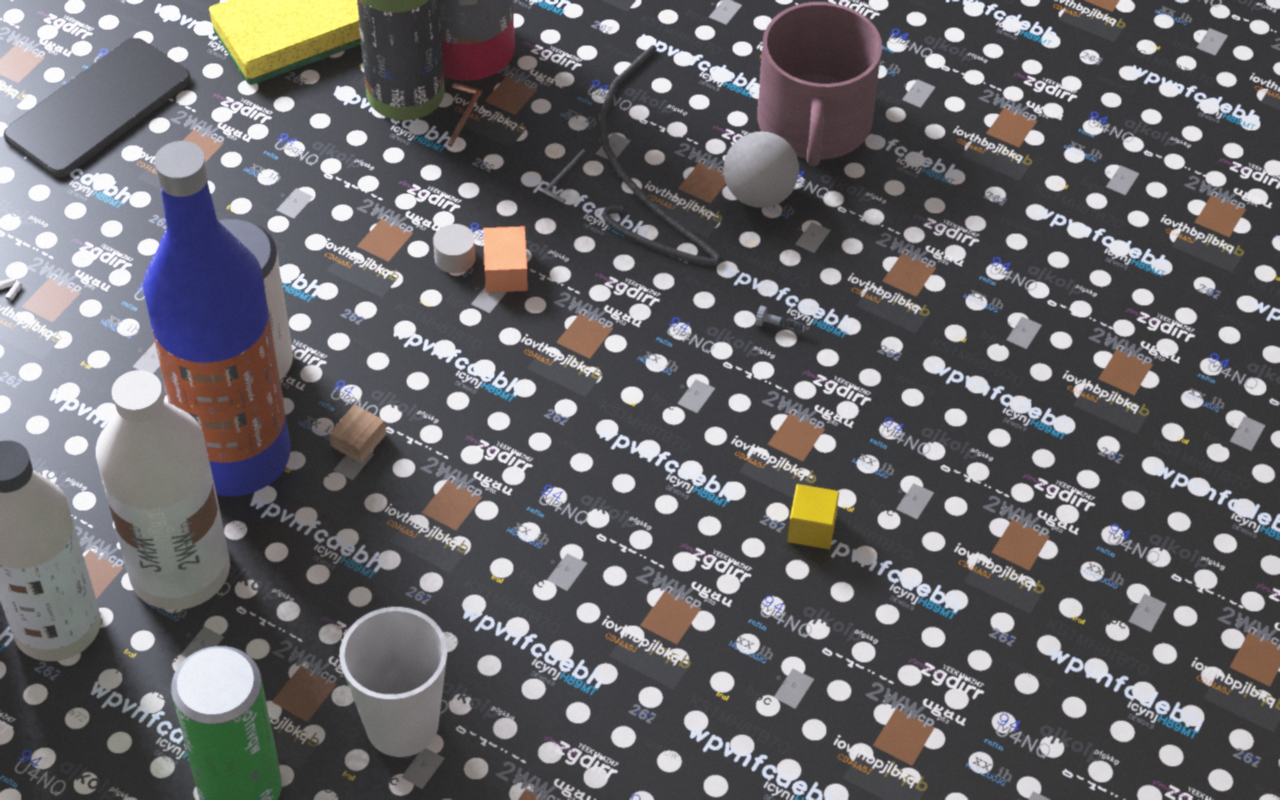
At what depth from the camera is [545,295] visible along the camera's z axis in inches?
72.40

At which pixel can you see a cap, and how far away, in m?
(454, 248), 1.837 m

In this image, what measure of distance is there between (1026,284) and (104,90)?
726mm

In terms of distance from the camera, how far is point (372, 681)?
160.4 centimetres

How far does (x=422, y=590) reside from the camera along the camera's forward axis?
5.520ft

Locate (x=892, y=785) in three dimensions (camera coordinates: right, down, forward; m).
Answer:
(0.161, 0.246, 1.599)

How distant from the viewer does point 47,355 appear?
1.80 meters

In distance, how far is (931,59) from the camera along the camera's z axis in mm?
1991

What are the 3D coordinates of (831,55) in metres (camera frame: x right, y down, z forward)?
(0.150, -0.269, 1.954)

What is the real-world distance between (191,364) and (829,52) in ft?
2.00

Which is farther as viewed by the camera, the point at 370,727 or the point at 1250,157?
the point at 1250,157

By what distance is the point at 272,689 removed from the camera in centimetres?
163.5

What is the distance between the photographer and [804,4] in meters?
1.91

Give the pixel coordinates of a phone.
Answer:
(96, 107)

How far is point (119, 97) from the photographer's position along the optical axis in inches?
76.44

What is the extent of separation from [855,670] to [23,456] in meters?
0.55

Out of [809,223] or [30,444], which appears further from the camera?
[809,223]

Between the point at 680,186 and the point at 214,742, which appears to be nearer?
the point at 214,742

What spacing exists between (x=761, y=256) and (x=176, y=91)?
480 mm
